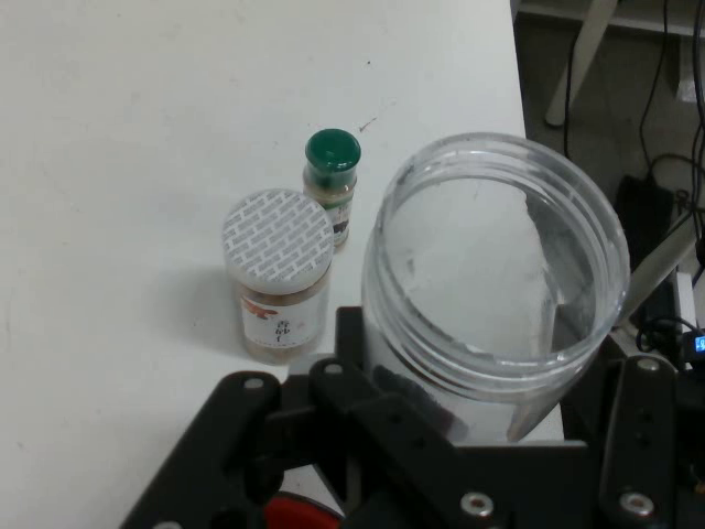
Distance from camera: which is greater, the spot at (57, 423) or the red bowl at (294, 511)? the spot at (57, 423)
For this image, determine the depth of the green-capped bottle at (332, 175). 43.5 cm
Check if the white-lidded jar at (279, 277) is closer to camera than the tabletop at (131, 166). yes
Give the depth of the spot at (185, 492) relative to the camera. 10.3 cm
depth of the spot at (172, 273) 49.3 cm
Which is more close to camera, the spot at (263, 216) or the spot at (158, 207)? the spot at (263, 216)
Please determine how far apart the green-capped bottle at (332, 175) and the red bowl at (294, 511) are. 20.6 cm
